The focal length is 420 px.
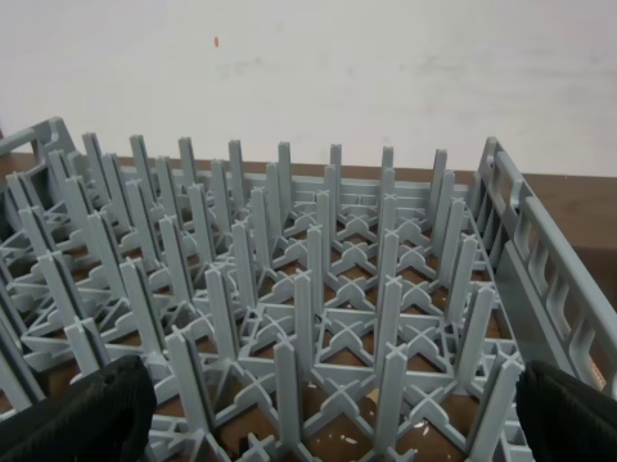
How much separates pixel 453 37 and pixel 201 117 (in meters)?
0.357

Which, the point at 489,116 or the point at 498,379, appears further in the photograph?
the point at 489,116

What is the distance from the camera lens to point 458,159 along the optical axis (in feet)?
1.949

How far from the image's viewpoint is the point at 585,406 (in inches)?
2.72

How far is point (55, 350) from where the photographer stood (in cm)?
31.0

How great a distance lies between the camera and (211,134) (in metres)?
0.620

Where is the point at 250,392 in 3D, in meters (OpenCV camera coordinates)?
(-0.036, 0.100, 0.261)

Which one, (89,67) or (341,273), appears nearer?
(341,273)

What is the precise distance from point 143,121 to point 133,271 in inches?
16.93

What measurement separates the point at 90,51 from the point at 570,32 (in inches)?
24.54

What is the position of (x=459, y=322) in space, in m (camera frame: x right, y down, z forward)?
(0.114, 0.070, 0.309)

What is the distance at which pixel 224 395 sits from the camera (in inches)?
10.58

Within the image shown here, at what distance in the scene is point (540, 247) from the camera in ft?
0.906

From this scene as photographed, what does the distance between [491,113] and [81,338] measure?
1.775 feet

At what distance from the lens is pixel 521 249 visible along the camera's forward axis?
1.012 ft

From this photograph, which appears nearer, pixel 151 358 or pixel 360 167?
pixel 151 358

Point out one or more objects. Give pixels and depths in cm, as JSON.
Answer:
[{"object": "pale wall", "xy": [370, 77], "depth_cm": 55.1}]

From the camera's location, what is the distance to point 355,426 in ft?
0.842
